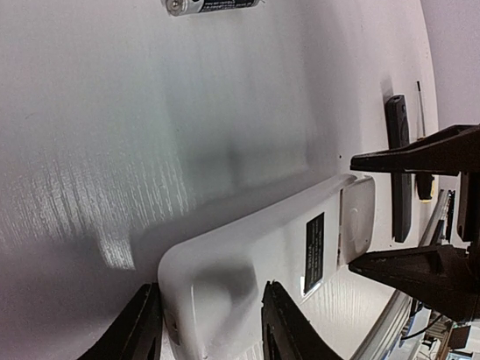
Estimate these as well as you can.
Out of the black remote and the black label at column 315, row 226, the TCP is closer to the black label.
Relative to where the gripper currently aims, the battery lies one centimetre to the left and nine centimetres up.
Measured along the approach axis, the fingertips are short of the battery by five centimetres.
